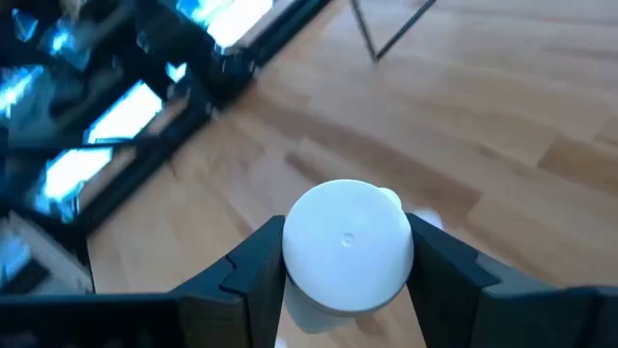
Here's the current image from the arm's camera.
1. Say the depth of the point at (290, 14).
25 in
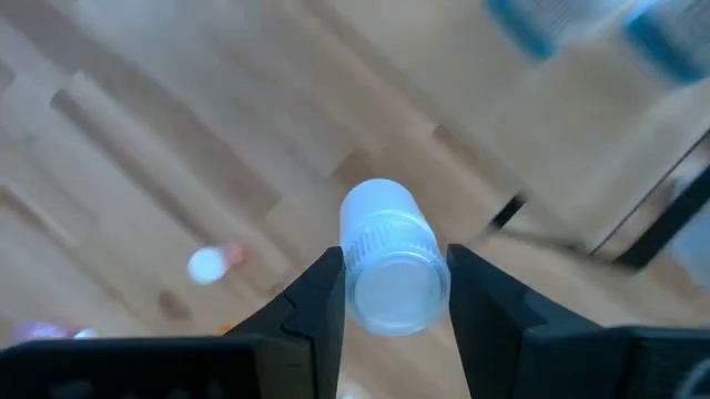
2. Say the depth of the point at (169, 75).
13 in
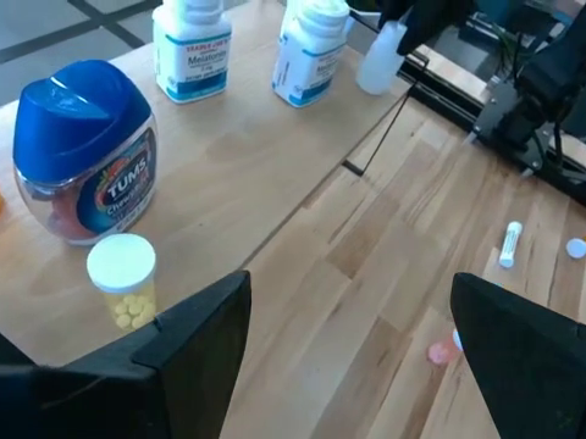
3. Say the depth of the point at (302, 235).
18 in
